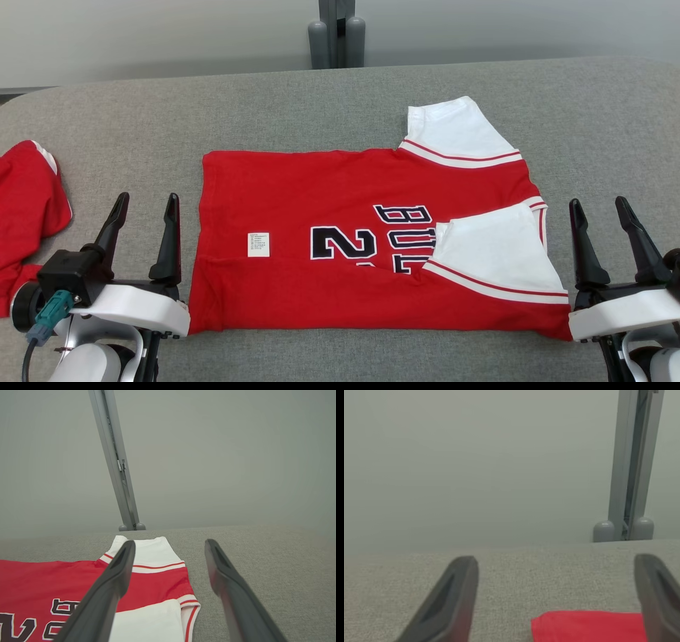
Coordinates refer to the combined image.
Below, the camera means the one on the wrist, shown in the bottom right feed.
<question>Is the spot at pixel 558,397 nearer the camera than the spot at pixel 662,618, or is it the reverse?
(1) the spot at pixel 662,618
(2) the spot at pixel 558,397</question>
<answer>(1) the spot at pixel 662,618</answer>
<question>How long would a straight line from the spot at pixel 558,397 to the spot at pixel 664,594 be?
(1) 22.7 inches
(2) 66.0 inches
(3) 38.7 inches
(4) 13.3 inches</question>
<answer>(1) 22.7 inches</answer>
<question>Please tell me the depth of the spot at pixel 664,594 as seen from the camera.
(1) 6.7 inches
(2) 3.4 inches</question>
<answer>(2) 3.4 inches</answer>
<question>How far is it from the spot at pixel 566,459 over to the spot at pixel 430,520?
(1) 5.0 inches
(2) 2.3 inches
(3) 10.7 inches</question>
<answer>(3) 10.7 inches</answer>
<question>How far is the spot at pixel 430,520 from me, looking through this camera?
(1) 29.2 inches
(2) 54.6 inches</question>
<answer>(1) 29.2 inches</answer>
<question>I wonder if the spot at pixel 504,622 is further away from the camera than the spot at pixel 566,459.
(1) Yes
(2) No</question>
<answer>(2) No</answer>
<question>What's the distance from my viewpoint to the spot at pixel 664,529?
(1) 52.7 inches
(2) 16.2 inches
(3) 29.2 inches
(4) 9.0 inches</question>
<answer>(3) 29.2 inches</answer>
